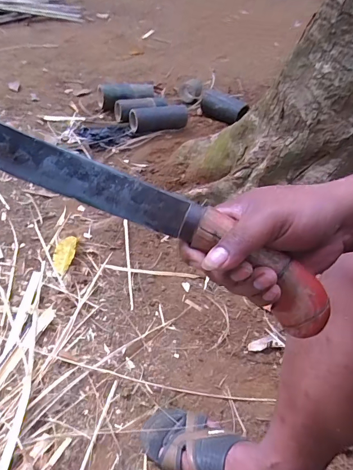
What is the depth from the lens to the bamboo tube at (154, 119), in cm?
157.7
